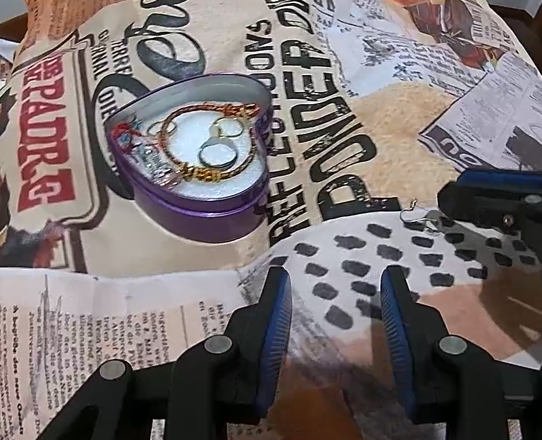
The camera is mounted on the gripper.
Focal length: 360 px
camera-to-printed bedspread at (382,87) distance: 24 cm
camera-to-spot at pixel (304,382) distance: 12 cm
camera-to-purple heart-shaped tin at (197,168) distance: 18 cm
camera-to-spot at pixel (495,372) distance: 6 cm
